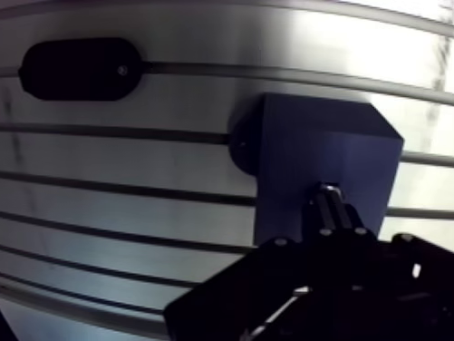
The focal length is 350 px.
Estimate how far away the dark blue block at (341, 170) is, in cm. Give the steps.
True size ≈ 7.3 cm
Opposite edges: (259, 169), (395, 172)
Size in the image = √((395 - 259)² + (172 - 169)²) = 136 px
Depth = focal length · true size / size in the image = 350 · 7.3 / 136 = 18.8 cm
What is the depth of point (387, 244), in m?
0.130
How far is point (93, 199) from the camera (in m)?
0.276
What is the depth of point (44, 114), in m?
0.240
